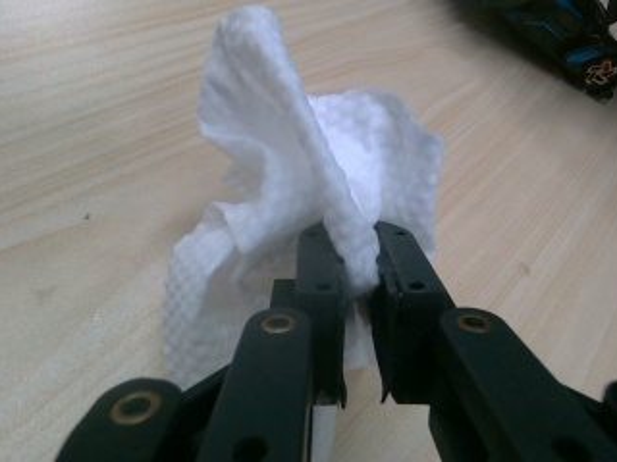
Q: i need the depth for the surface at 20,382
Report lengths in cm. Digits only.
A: 9.9
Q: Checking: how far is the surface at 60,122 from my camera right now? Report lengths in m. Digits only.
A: 0.132
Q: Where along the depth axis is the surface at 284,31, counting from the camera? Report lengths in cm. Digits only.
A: 18.8
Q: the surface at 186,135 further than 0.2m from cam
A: no
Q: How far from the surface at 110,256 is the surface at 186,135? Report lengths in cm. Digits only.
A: 5.0
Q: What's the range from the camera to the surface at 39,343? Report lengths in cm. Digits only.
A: 10.3
